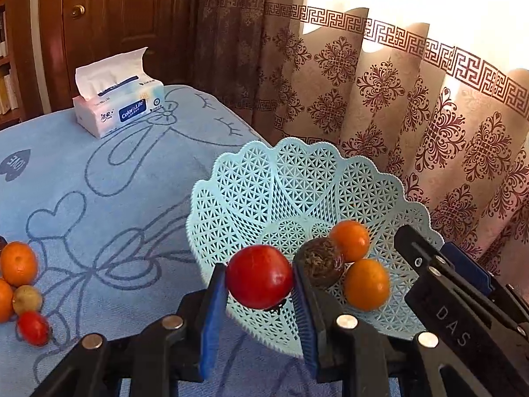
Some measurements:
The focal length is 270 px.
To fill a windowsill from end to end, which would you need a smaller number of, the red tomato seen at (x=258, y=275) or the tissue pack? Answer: the tissue pack
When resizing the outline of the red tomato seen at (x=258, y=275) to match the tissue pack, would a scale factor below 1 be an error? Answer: yes
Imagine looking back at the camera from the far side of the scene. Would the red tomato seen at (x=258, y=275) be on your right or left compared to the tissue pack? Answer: left
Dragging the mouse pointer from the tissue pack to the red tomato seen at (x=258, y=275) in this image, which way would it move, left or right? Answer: right
